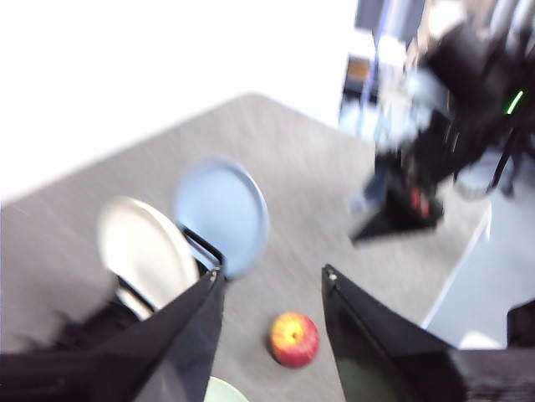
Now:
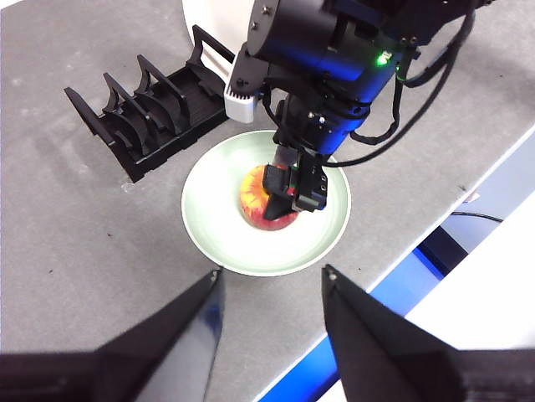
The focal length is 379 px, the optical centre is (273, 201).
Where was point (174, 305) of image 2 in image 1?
on the gripper
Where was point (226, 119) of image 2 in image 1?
hidden
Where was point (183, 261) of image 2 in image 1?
out of view
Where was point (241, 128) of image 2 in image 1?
hidden
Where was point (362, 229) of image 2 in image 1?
out of view
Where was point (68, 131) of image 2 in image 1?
out of view
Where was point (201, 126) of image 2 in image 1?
hidden
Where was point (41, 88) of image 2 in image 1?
out of view
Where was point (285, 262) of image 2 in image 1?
out of view
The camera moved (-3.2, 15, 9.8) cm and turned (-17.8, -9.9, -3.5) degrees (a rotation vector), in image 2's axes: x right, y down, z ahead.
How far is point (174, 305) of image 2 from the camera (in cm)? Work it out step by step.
Same point in image 1: it moves with the camera, so can't triangulate
Estimated depth: about 9.9 cm
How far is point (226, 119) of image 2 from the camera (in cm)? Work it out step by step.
Same point in image 1: hidden, so can't triangulate
Estimated depth: about 54.2 cm
